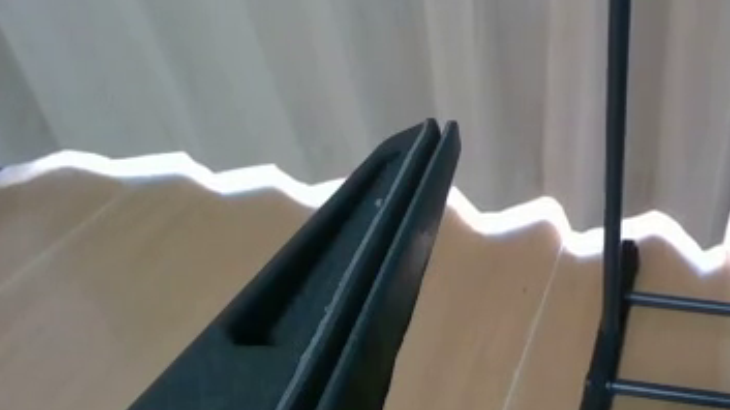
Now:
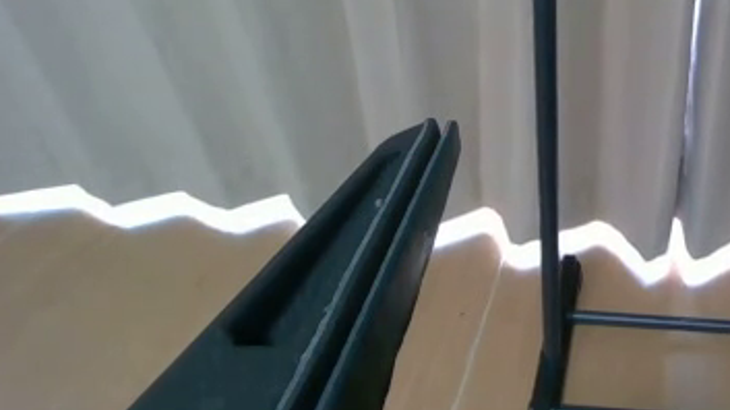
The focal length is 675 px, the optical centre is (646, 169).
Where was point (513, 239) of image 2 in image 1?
[574, 226]
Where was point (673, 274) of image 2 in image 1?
[728, 263]
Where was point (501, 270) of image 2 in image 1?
[561, 255]
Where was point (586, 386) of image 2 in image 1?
[640, 363]
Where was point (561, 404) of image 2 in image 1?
[616, 378]
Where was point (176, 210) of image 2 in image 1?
[266, 181]
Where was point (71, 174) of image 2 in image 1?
[180, 143]
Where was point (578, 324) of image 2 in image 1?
[634, 305]
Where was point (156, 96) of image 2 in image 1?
[255, 74]
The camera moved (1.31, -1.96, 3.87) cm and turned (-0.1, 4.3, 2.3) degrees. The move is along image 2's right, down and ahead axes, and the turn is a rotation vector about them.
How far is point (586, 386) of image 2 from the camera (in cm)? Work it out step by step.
Same point in image 1: (640, 363)
Lens distortion: small
With the camera's turn undone = (640, 363) rotated by (0.1, -4.3, -2.3) degrees = (597, 363)
Disparity in y = 363 − 386 = -23 px
Pixels from centre = 363 − 169 = 194 px
Depth = (focal length × move down − pixels from centre × move ahead) / disparity = (675 × (-1.96) − 194 × 3.87) / (-23) = (-1323 − 750.78) / (-23) = -2073.78 / (-23) = 90.2 cm
